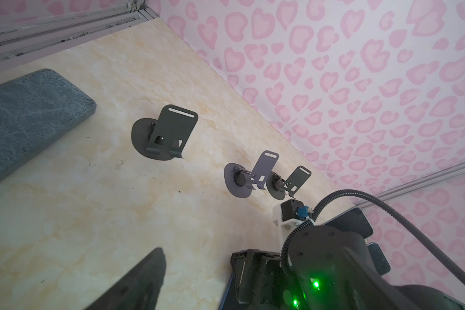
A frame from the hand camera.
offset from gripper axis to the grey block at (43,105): Left 24.3 cm / up 4.0 cm.
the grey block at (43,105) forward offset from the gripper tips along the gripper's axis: 15.8 cm.
